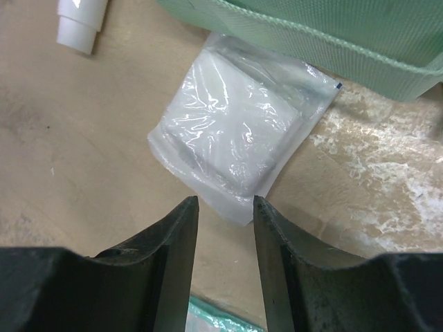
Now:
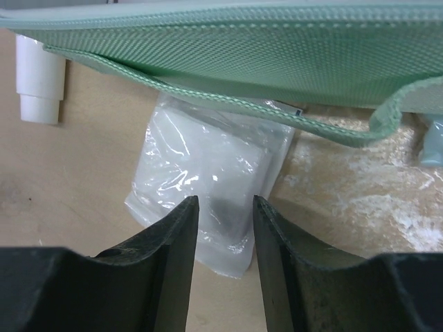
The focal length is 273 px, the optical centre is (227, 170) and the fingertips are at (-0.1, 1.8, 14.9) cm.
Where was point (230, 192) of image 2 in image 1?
[256, 144]
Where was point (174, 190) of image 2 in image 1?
[201, 132]
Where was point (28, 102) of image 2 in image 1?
[67, 25]
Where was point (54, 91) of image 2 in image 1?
[93, 19]
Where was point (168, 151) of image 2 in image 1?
[204, 95]
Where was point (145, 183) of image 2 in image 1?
[173, 121]
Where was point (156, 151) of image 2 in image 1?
[193, 91]
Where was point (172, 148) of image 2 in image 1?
[208, 92]
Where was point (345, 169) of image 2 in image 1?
[370, 134]
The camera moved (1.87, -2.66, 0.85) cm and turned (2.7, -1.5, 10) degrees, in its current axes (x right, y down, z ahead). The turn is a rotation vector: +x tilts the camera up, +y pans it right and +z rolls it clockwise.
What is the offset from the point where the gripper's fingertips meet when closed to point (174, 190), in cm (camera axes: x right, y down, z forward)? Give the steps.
In image 1: (201, 132)
Lens distortion: small
Corrected for the turn = (201, 132) rotated by (-2.7, 1.5, -10) degrees = (203, 149)
Shift in y = 149 − 190 = -41 px
Pixels from centre = 149 − 170 = -21 px
Depth = (focal length × move down − pixels from centre × move ahead) ÷ shift = (273 × (-2.66) − (-21) × 0.85) ÷ (-41) = (-726.18 − (-17.85)) ÷ (-41) = -708.33 ÷ (-41) = 17.3 cm
Right of the camera = (x − centre x) × depth ÷ focal length = (174 − 227) × 17.3 ÷ 273 = -3.4 cm
Down from the camera = (y − centre y) × depth ÷ focal length = (190 − 170) × 17.3 ÷ 273 = 1.3 cm
From the fingertips = (right, down, depth) − fingertips = (-3.4, 1.3, 17.3) − (-0.1, 1.8, 14.9) = (-3.3, -0.5, 2.4) cm
Between the fingers? no
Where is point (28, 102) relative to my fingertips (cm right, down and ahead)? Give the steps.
In image 1: (67, 25)
Lens distortion: small
Corrected for the turn = (67, 25) rotated by (-2.7, 1.5, -10) degrees = (59, 71)
Shift in x = 59 − 28 = 31 px
Pixels from centre = 59 − 227 = -168 px
Depth = (focal length × move right − pixels from centre × move ahead) ÷ shift = (273 × 1.87 − (-168) × 0.85) ÷ 31 = (510.51 − (-142.8)) ÷ 31 = 653.31 ÷ 31 = 21.1 cm
Right of the camera ≈ -15.6 cm
Down from the camera ≈ -5.3 cm
From the fingertips = (right, down, depth) − fingertips = (-15.6, -5.3, 21.1) − (-0.1, 1.8, 14.9) = (-15.5, -7.1, 6.2) cm
Between the fingers? no
